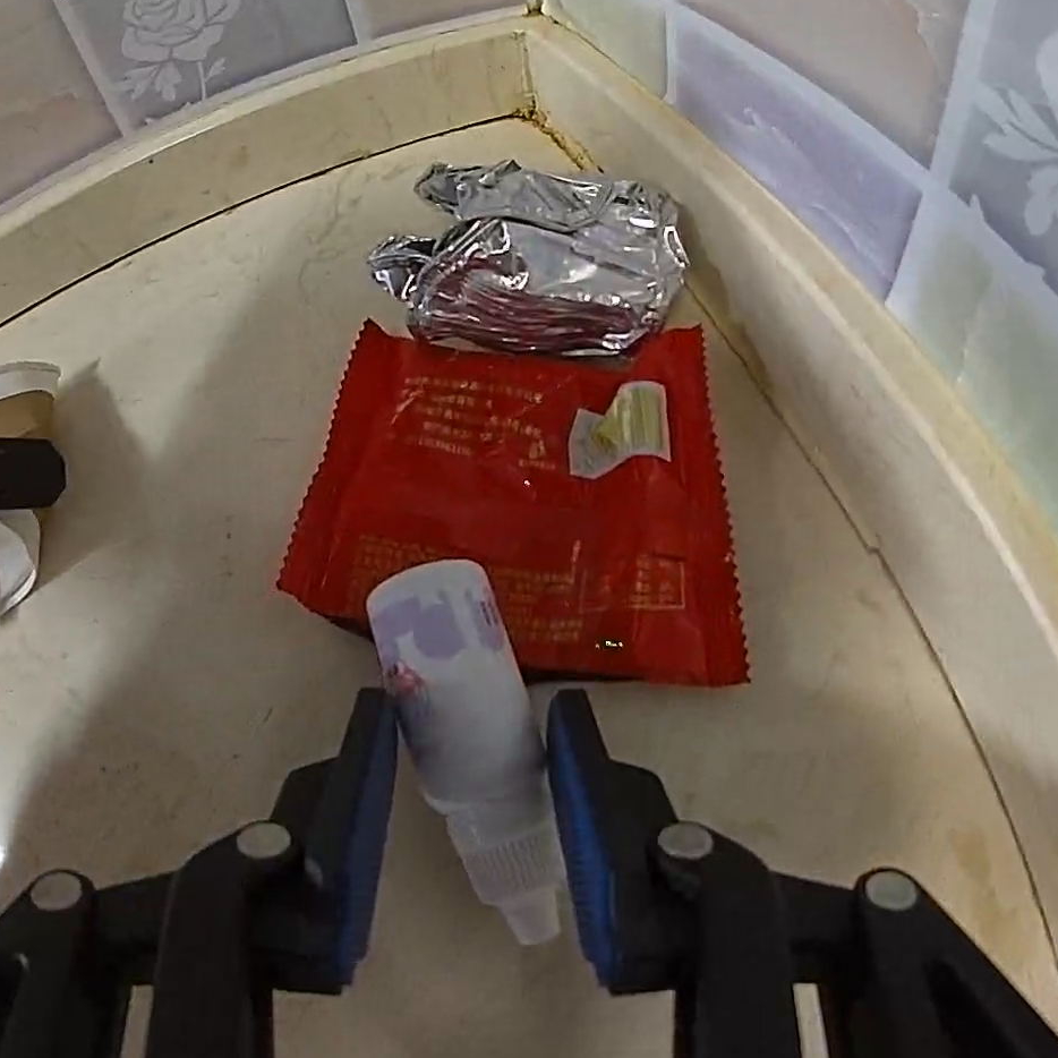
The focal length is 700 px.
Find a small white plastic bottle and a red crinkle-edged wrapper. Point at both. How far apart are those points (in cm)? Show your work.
Small white plastic bottle: at (469, 713), depth ≈ 11.4 cm
Red crinkle-edged wrapper: at (526, 520), depth ≈ 14.7 cm
Offset in the image plane ≈ 3.5 cm
Depth offset = 14.7 − 11.4 = 3.3 cm
Distance = √(offset in the image plane² + depth offset²) = √(3.5² + 3.3²) = 4.8 cm
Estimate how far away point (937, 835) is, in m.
0.108
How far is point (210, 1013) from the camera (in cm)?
4.9
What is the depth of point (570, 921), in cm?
11.7
